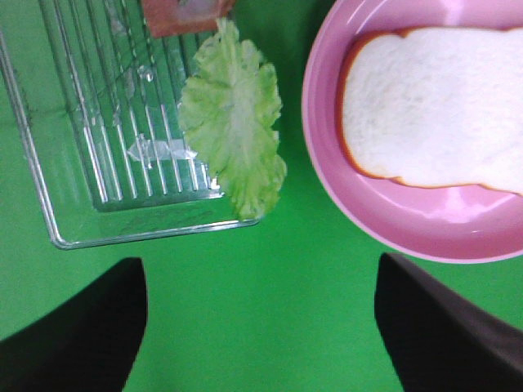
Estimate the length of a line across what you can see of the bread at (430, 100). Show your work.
True size ≈ 9.7 cm
Edges: (430, 27), (430, 186)
Size in pixels = 186 − 27 = 159 px
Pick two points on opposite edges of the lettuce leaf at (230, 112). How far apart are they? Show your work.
True size ≈ 11.4 cm
Edges: (223, 19), (238, 217)
Size in pixels = √((238 − 223)² + (217 − 19)²) = 199 px
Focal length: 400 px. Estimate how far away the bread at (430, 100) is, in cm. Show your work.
Depth = focal length × true size / size in pixels = 400 × 9.7 / 159 = 24.4 cm
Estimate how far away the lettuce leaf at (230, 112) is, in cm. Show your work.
Depth = focal length × true size / size in pixels = 400 × 11.4 / 199 = 22.9 cm
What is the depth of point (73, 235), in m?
0.300
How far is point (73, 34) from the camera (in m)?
0.268
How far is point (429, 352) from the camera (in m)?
0.090
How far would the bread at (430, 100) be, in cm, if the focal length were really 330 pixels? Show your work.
Depth = focal length × true size / size in pixels = 330 × 9.7 / 159 = 20.1 cm
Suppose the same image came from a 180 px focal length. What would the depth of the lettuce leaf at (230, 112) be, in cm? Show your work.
Depth = focal length × true size / size in pixels = 180 × 11.4 / 199 = 10.3 cm
